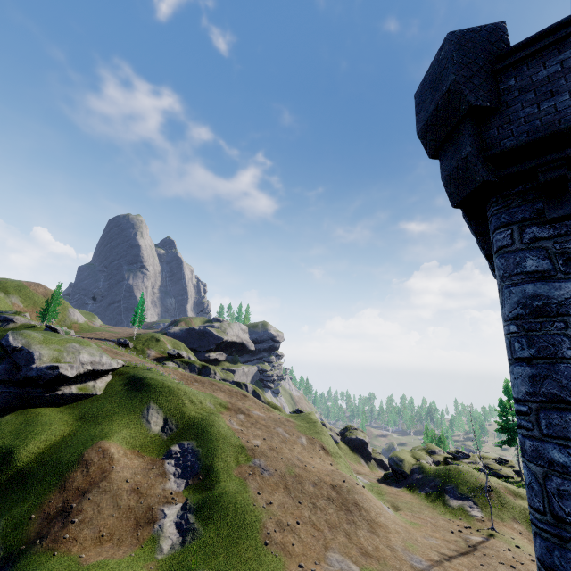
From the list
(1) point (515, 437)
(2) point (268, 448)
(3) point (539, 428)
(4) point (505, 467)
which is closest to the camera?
(3) point (539, 428)

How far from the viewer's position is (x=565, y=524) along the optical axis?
3.67m

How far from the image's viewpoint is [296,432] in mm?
33281

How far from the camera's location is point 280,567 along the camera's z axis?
15.8 metres

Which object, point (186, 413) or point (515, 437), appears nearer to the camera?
point (186, 413)

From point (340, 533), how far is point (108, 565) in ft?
45.1

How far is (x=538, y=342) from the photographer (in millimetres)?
4277

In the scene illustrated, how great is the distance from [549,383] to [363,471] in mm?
49528

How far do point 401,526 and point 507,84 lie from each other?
2799cm

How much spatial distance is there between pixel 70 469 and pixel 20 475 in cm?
358

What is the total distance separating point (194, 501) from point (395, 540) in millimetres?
14335

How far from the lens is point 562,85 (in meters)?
4.50

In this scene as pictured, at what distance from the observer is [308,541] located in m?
18.0

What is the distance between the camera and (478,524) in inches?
942

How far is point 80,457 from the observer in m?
23.1

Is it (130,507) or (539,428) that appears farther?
(130,507)

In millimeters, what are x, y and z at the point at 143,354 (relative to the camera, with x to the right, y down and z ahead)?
(-28427, 13812, 57031)

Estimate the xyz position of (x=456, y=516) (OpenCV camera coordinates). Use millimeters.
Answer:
(15307, 20662, 25578)

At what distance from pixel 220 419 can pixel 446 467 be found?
26.3 meters

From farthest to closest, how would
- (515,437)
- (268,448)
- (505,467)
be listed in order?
(505,467) > (515,437) > (268,448)

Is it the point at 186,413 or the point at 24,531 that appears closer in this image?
the point at 24,531

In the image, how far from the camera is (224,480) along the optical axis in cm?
2248

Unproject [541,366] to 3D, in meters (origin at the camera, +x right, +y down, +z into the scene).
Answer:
(3.75, 1.19, 4.19)
